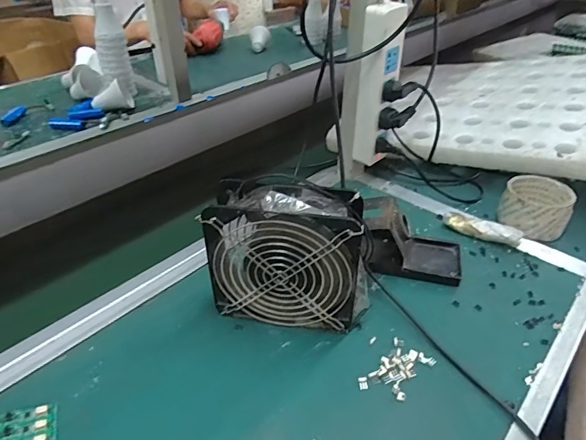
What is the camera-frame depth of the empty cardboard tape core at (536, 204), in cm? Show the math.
Edges: (502, 192), (569, 221)
Physical span across the view ≈ 10.1 cm
Apparent span = √((569 - 502)² + (221 - 192)²) = 73 px
Focal length ≈ 420 px
Distance = focal length × physical span / apparent span = 420 × 10.1 / 73 = 58.1 cm
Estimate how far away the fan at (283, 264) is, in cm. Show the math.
Edges: (205, 250), (364, 250)
Physical span across the view ≈ 16.3 cm
Apparent span = 364 - 205 = 159 px
Distance = focal length × physical span / apparent span = 420 × 16.3 / 159 = 43.1 cm
